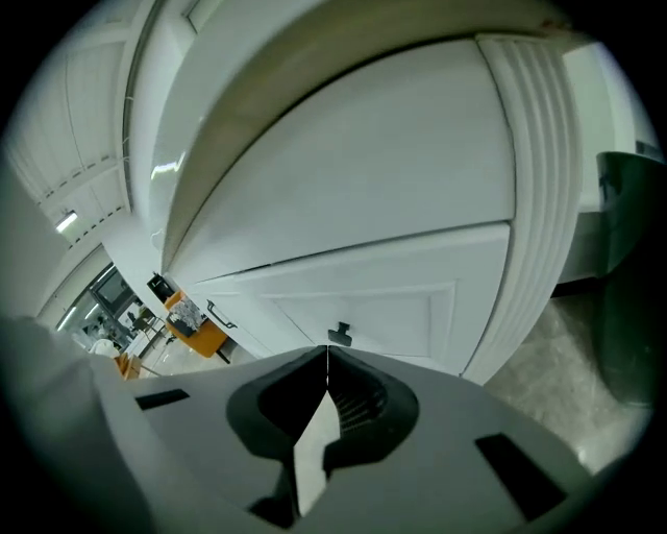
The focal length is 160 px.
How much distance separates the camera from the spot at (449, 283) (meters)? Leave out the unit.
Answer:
0.086
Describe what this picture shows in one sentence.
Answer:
A fisheye view shows a gripper with black jaws in front of a white cabinet with dark handles, with a dark container on the right and a room with orange furniture in the background on the left.
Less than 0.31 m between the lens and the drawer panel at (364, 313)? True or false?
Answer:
True.
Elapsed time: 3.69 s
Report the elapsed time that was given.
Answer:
The elapsed time is 3.69 s.
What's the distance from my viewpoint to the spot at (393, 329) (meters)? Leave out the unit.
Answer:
0.140
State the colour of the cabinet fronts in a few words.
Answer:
White or off-white
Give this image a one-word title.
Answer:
Cabinet
